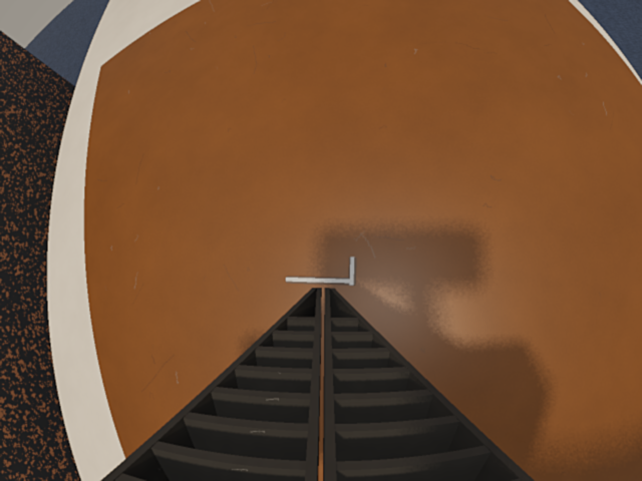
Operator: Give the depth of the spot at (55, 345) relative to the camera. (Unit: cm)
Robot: 18.9
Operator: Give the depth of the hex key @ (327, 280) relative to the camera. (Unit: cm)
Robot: 14.8
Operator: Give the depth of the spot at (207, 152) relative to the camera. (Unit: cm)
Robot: 18.6
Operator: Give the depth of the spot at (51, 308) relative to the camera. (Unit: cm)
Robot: 19.8
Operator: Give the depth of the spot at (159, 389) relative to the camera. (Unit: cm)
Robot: 15.9
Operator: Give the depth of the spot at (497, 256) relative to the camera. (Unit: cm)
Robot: 13.5
